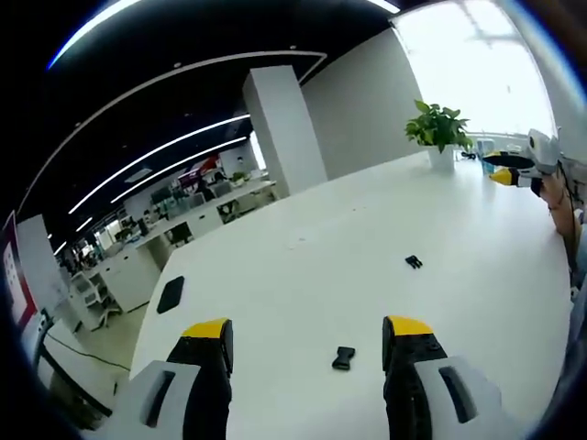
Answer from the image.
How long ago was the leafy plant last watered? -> The photo can't show when the plant was last watered.
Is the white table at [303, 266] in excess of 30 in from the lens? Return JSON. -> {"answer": false}
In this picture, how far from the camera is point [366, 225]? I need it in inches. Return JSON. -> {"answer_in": 18.1}
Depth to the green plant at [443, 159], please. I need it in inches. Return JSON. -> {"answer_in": 28.0}
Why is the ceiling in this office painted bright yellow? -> It isn't yellow; the ceiling is black.
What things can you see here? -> A white table, potted plant, small black objects, gripper fingers, a pillar, ceiling lights and office desks.
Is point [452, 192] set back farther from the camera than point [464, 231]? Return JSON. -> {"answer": true}
